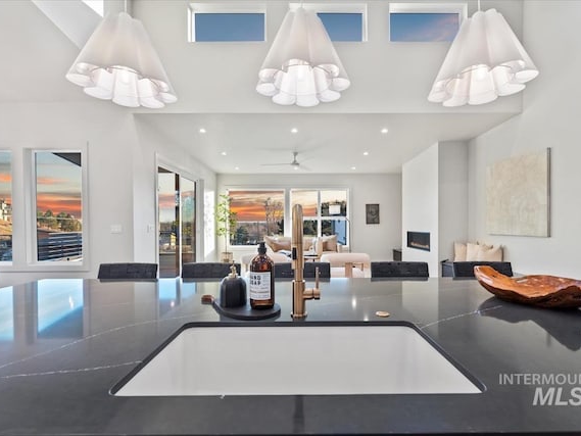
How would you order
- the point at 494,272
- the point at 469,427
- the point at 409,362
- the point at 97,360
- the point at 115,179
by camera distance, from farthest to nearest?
the point at 115,179
the point at 494,272
the point at 409,362
the point at 97,360
the point at 469,427

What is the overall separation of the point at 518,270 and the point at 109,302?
15.1 ft

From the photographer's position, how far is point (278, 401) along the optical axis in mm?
557

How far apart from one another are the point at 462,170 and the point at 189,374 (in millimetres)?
5426

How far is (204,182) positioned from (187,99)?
3.56 meters

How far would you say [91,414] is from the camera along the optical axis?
0.53 meters

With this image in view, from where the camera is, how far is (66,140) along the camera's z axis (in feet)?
12.7

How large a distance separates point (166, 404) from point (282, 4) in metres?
4.47

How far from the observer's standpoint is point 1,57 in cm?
306

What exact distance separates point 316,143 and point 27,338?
4.79 meters

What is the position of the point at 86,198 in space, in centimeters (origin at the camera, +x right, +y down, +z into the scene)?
(-259, -25, 387)

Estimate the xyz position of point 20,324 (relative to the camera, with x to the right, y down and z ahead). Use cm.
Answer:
(-90, 36, 103)

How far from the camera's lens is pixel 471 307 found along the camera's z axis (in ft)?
3.83

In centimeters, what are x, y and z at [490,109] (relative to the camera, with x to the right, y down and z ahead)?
(257, -139, 377)

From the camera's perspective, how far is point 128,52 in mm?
1583

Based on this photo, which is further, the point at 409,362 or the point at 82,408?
the point at 409,362

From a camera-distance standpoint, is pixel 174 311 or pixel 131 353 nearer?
pixel 131 353

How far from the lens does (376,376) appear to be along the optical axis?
1010mm

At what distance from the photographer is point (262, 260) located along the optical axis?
108cm

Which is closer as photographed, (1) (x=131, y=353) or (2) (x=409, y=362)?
(1) (x=131, y=353)

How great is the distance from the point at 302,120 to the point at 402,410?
12.9 ft

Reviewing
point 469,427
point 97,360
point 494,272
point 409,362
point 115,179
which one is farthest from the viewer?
point 115,179

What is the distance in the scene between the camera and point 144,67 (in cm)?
165
